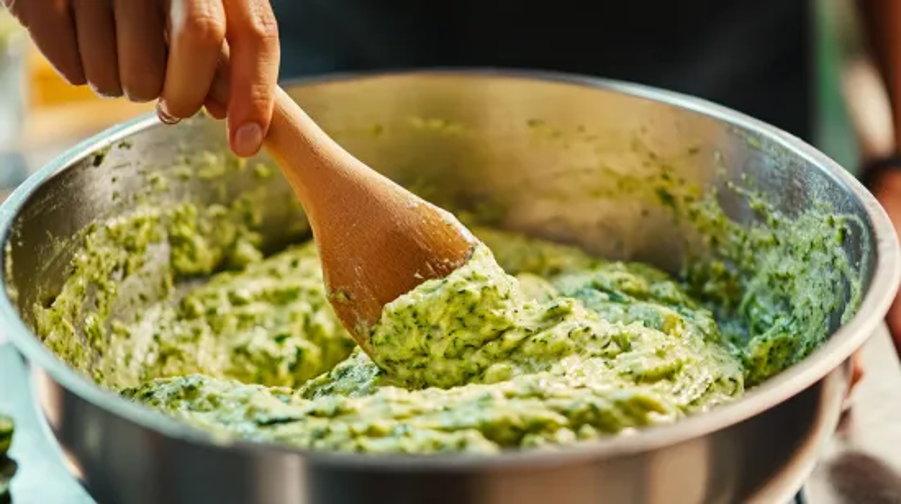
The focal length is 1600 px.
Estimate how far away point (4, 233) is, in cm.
58.5
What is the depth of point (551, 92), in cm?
74.5
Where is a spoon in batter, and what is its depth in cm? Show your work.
Pixel: (359, 221)
Endpoints: (225, 58), (415, 287)
Span in the image = sqrt((415 - 225)^2 + (287 - 58)^2) = 298 px
Actual span ≈ 12.1 cm
Distance = focal length * actual span / span in the image = 1600 * 12.1 / 298 = 65.0 cm
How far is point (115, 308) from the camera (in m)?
0.70
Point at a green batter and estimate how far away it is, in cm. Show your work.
Pixel: (430, 339)
Endpoints: (43, 333), (816, 339)
Span in the image = sqrt((816 - 43)^2 + (339 - 333)^2) = 773 px
Actual span ≈ 31.2 cm
Distance = focal length * actual span / span in the image = 1600 * 31.2 / 773 = 64.6 cm
